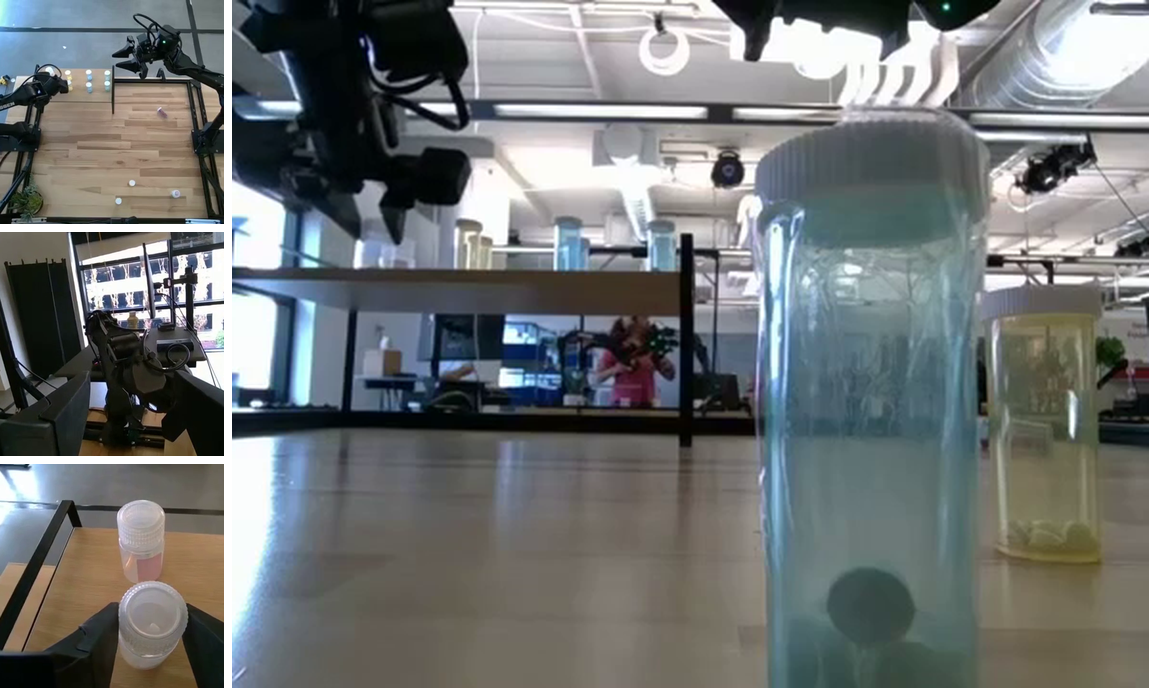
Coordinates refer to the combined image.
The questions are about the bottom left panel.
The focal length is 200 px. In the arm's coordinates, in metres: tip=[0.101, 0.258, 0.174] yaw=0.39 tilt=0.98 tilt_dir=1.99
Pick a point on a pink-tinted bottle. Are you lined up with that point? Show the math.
Pink-tinted bottle: pixel (141, 538)
Spot straight below the gripper: (153, 612)
Error right in the image ≈ -0.005 m
Error up in the image ≈ 0.048 m
Image right, in the arm's axes = (cos(yaw), sin(yaw)) = (cos(0.39), sin(0.39)) = (0.925, 0.380)
Image up, in the arm's axes = (-sin(yaw), cos(yaw)) = (-0.380, 0.925)
Move = error right * image right + error up * image up = -0.005 * (0.925, 0.380) + 0.048 * (-0.380, 0.925) = (-0.023, 0.043) m
New position = tip + move = (0.101, 0.258) + (-0.023, 0.043) = (0.078, 0.301) m
Distance to move = sqrt((-0.023)^2 + 0.043^2) = 0.049 m
Lined up (within 0.02 m)? 0.049 >= 0.02, so no
